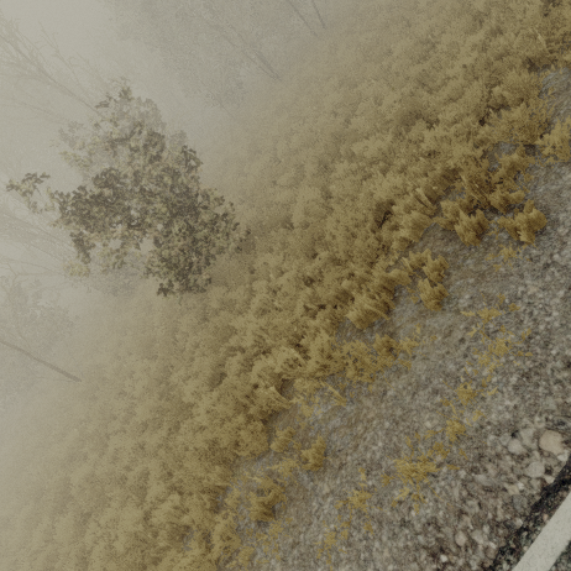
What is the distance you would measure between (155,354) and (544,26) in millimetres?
11015

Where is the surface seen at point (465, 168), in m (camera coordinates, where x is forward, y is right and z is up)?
(5.07, 2.29, 1.49)

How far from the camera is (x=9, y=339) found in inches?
751

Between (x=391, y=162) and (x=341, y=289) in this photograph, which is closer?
(x=341, y=289)

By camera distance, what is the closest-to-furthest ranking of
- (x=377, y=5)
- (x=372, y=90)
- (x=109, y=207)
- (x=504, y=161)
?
(x=504, y=161) < (x=109, y=207) < (x=372, y=90) < (x=377, y=5)

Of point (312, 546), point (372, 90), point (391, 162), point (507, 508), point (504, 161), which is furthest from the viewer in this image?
point (372, 90)

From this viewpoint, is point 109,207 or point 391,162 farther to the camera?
point 391,162

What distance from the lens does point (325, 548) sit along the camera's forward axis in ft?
13.3

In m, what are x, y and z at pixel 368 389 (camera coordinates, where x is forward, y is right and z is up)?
(4.90, 1.03, -1.29)

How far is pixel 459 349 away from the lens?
14.4ft

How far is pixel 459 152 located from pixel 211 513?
6.21m

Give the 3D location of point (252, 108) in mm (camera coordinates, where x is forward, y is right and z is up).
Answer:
(23337, -1951, 10446)

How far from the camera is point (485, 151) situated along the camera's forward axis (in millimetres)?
6099

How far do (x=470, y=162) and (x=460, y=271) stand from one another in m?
1.46

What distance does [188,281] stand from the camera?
9.60m

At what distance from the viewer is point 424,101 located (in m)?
8.34

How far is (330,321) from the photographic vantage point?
6.23 metres

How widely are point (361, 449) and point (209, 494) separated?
9.12ft

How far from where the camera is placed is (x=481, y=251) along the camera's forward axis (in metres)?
4.96

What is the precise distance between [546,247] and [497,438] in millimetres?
2162

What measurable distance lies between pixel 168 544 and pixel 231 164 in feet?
46.0

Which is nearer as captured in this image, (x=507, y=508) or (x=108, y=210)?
(x=507, y=508)

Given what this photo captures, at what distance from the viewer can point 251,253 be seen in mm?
10001
